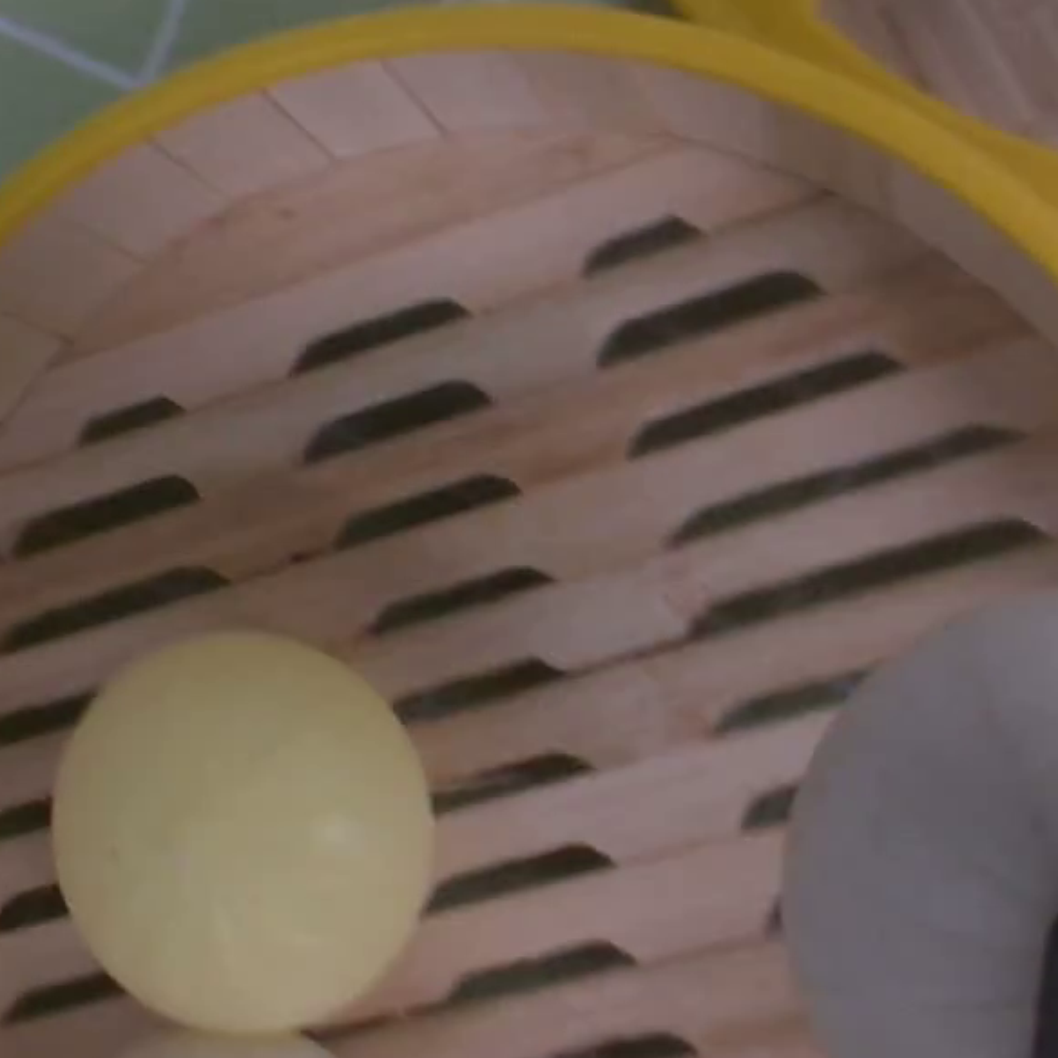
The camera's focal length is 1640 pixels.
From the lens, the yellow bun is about 9 inches away.
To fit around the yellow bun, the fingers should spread 2 inches.
